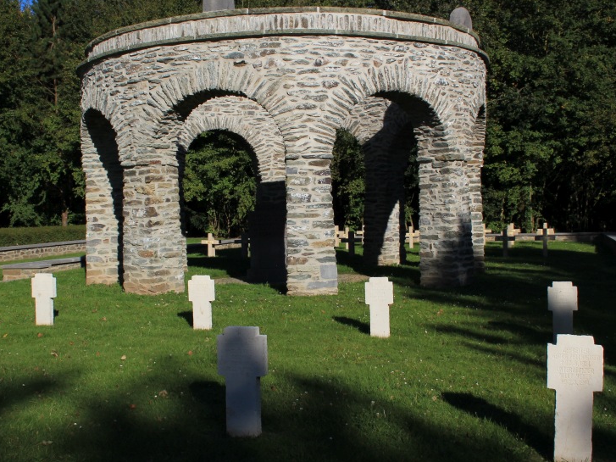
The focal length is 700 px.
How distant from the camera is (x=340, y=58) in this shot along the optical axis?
41.4ft

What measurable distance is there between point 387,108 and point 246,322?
9.86 metres

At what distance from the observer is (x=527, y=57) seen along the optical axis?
3052 cm

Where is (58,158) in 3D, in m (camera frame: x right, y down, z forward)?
(-11.92, -3.49, 33.51)

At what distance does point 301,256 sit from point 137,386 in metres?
6.14

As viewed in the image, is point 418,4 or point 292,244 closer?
point 292,244

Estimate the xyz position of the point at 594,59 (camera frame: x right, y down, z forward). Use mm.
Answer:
(11823, -7069, 29164)

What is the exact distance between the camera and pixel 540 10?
103 feet

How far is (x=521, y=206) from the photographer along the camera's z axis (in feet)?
102

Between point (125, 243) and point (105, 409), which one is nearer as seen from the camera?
point (105, 409)

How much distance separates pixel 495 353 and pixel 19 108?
31166mm

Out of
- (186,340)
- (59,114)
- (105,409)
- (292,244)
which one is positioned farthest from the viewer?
(59,114)

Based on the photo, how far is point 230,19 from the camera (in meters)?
12.5

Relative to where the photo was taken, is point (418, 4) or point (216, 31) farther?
point (418, 4)

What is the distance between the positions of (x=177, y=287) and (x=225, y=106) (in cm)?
716

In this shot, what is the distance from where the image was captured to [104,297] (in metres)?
13.3

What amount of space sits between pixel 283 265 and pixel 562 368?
1220 centimetres

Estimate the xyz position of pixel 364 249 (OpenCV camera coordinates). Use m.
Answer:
(1.57, 0.51, 19.46)

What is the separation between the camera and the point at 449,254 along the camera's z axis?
45.8 ft

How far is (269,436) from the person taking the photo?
5.38 metres

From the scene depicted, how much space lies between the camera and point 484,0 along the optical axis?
33.3 meters

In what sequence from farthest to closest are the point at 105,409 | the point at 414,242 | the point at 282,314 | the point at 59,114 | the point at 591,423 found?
the point at 59,114 > the point at 414,242 > the point at 282,314 > the point at 105,409 > the point at 591,423

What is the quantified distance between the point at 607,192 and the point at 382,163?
627 inches
